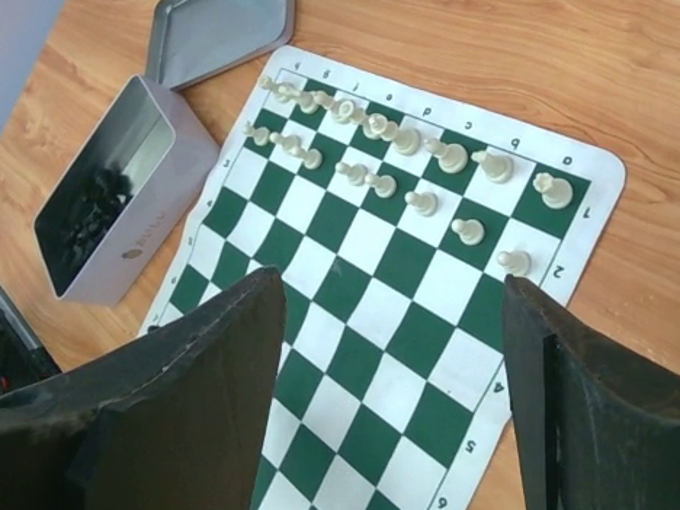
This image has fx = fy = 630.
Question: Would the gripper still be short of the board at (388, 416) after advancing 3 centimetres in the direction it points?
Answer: Yes.

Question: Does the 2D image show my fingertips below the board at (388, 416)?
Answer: No.

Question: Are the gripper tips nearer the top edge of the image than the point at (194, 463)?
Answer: Yes.

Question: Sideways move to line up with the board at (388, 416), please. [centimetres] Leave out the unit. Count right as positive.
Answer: -1.1

